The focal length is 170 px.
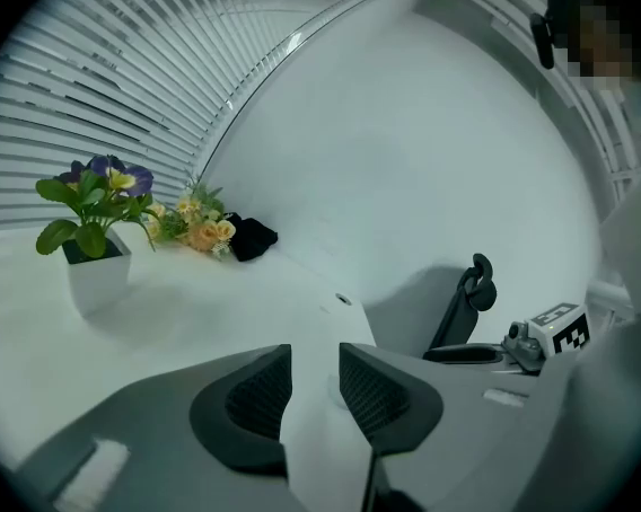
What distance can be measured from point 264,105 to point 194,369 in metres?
0.661

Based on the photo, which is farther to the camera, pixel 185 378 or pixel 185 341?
pixel 185 341

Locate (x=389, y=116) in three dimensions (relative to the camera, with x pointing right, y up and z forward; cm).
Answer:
(29.4, 59.4, 57.6)

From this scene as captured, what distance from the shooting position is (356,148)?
0.609 m

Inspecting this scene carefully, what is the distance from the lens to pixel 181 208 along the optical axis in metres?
0.262

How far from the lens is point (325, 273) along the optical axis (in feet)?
2.244

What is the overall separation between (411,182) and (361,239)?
1.031ft

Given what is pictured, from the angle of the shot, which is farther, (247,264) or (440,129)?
(440,129)

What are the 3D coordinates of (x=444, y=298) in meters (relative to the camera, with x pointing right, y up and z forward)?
(0.558, -0.189, 0.656)

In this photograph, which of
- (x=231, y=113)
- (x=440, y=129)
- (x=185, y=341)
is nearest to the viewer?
(x=185, y=341)

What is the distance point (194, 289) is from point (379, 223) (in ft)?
2.044

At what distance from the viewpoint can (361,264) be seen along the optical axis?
668 millimetres

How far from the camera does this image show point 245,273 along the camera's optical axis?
36.4 cm

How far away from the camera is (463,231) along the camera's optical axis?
61.3cm

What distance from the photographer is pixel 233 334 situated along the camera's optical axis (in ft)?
0.647

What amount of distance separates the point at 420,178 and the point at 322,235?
18.42 inches

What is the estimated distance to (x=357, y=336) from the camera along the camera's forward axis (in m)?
0.386

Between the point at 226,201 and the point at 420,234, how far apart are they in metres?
0.734

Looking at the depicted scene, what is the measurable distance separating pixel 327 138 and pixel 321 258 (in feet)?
1.625

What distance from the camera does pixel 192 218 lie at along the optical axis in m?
0.290

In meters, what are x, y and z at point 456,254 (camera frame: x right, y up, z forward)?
(0.594, 0.010, 0.629)

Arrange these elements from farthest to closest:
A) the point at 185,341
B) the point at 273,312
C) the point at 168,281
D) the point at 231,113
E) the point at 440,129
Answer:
the point at 440,129 → the point at 231,113 → the point at 273,312 → the point at 168,281 → the point at 185,341

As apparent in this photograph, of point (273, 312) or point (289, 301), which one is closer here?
point (273, 312)
